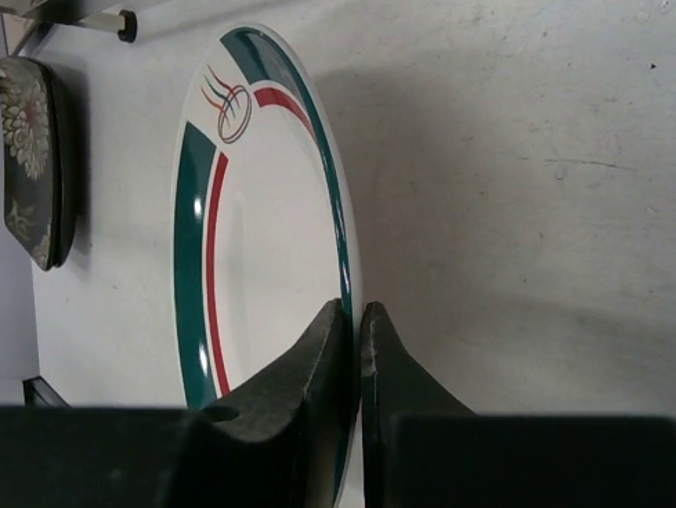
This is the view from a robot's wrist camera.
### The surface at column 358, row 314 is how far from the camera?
0.137 meters

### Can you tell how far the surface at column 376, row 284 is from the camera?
0.248 meters

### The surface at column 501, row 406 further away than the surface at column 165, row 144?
no

